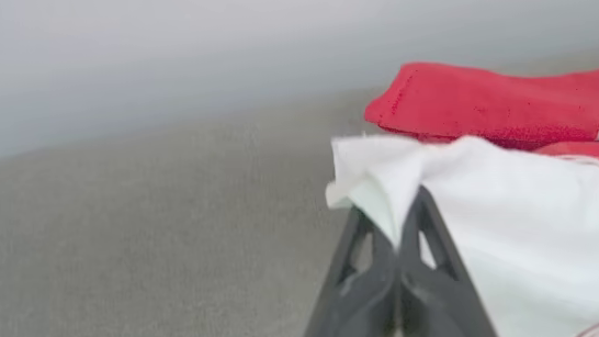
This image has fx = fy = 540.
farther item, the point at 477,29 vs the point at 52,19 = point at 477,29
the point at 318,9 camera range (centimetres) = 53.6
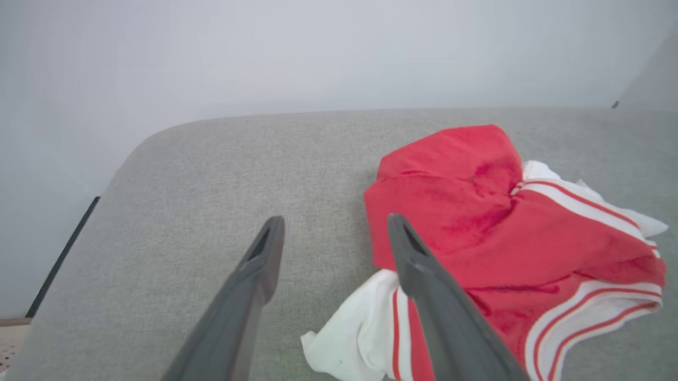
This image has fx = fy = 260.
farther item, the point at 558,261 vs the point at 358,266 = point at 358,266
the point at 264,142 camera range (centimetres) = 34.9
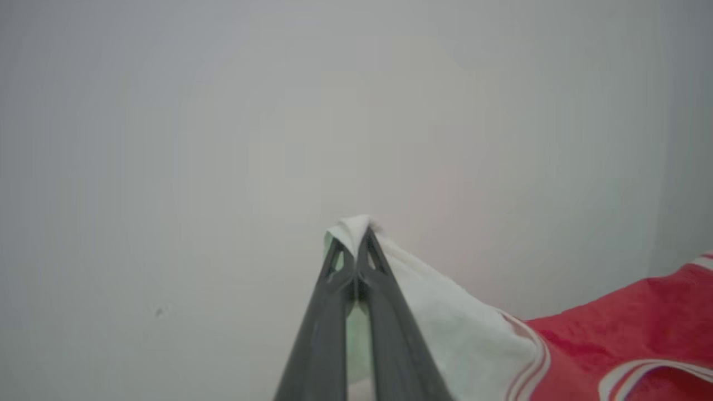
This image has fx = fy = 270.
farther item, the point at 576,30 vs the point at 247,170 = point at 576,30
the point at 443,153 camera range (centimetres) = 37.1
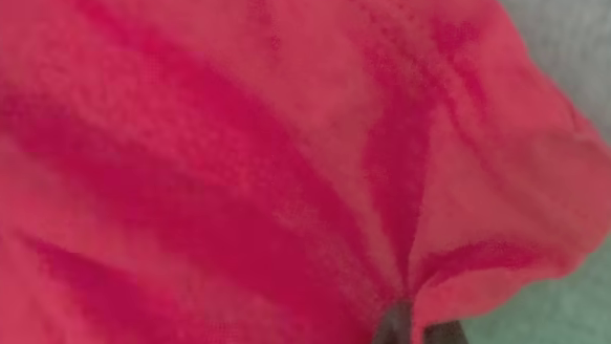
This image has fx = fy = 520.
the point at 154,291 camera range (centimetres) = 11.3
